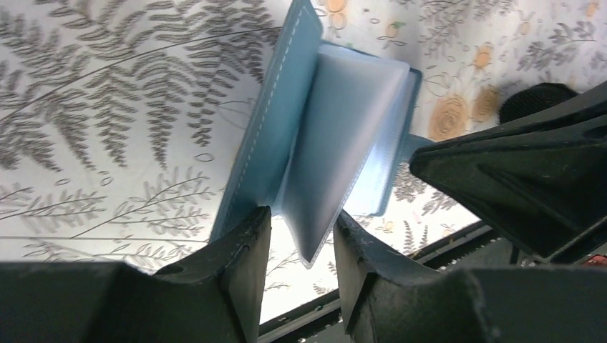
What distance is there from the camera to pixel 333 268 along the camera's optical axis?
0.751 feet

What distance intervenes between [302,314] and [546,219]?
0.169 meters

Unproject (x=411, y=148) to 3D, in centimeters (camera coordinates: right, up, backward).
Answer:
(7.3, 1.8, -21.1)

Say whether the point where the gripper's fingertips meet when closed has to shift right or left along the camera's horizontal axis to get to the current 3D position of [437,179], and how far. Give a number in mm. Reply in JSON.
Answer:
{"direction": "right", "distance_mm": 74}

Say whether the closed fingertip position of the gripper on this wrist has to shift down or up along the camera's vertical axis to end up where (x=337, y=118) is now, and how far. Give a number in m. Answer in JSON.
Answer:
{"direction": "up", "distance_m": 0.042}

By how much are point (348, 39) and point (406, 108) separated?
5.3 centimetres

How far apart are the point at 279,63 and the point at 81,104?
0.293ft

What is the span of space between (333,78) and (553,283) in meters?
0.114

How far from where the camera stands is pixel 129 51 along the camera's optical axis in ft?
0.435

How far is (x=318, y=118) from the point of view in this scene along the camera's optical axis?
138mm

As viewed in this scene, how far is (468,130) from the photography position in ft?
0.811

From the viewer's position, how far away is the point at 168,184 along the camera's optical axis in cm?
15.8

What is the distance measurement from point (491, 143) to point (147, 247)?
0.604 feet

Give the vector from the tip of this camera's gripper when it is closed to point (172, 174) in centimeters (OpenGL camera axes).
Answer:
(-6.6, 1.9, -0.8)

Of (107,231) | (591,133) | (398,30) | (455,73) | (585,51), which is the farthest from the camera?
(585,51)

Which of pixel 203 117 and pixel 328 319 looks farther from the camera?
pixel 328 319

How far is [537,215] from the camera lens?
0.488ft

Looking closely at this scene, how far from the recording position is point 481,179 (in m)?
0.155

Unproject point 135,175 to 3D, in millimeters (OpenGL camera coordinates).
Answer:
(-83, 0, -150)

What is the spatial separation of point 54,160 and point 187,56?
0.243 ft

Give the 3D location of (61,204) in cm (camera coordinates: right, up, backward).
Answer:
(-11.2, -1.4, -13.9)

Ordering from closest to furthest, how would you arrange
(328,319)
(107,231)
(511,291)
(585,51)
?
(511,291), (107,231), (328,319), (585,51)

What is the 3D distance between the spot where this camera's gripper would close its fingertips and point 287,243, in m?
0.061

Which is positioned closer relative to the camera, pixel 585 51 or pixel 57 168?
pixel 57 168

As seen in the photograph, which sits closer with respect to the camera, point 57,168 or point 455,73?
point 57,168

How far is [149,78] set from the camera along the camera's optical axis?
0.139m

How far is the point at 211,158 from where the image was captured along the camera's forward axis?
16.3cm
